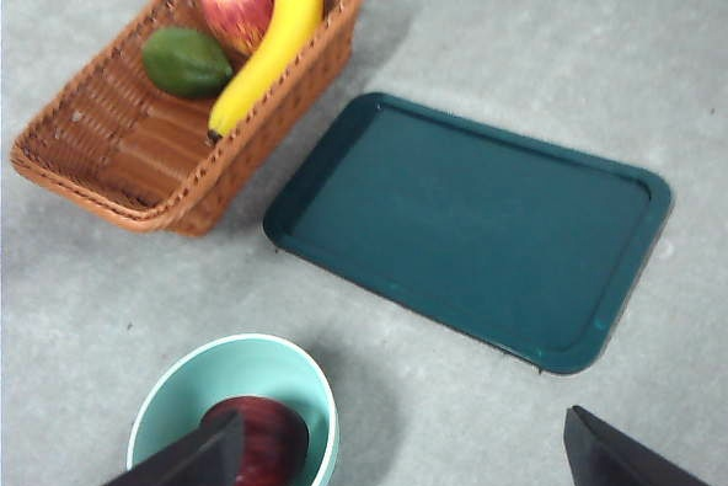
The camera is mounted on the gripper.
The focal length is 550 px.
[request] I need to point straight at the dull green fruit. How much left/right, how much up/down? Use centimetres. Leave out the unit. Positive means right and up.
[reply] (-18.1, 8.5)
